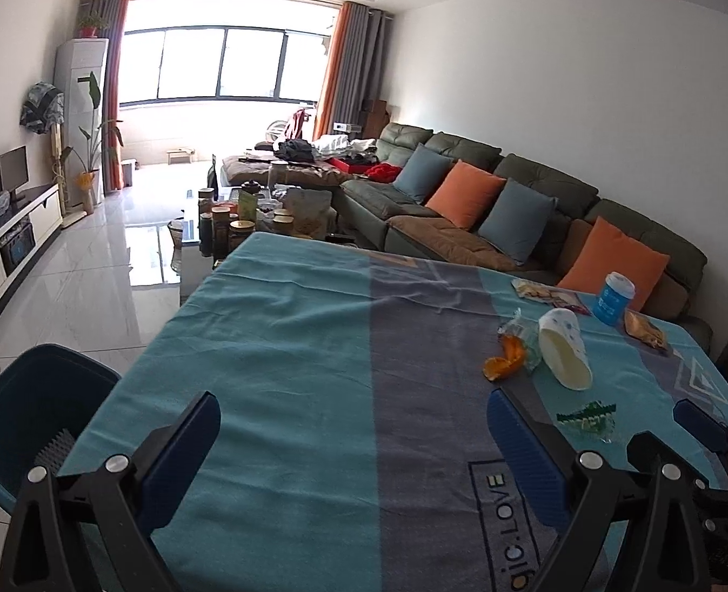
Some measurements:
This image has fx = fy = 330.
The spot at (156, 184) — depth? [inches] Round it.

125

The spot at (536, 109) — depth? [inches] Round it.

70

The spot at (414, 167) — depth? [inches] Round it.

92

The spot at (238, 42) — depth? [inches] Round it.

143

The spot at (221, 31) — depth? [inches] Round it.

133

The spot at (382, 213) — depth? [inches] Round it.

76

